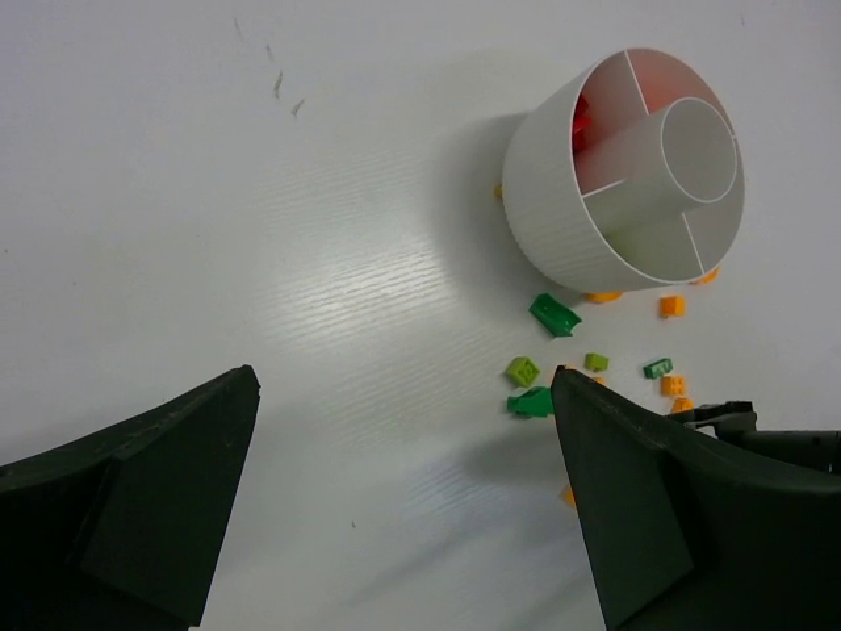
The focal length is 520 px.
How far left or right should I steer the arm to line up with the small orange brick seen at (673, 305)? 213 millimetres to the right
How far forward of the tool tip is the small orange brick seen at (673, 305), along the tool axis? roughly 195 millimetres
